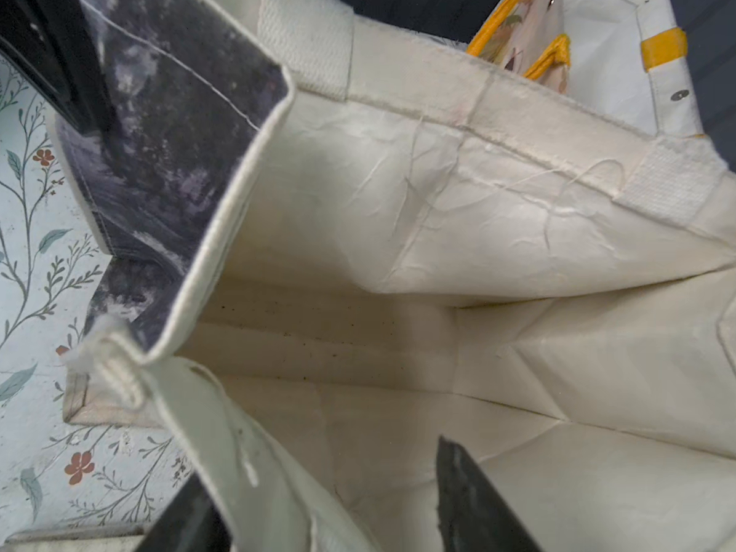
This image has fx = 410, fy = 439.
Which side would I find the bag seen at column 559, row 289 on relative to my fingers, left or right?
right
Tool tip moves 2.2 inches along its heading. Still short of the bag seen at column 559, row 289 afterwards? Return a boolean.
true
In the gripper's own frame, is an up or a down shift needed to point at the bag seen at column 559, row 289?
down
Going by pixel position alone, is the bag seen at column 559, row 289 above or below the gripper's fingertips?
above
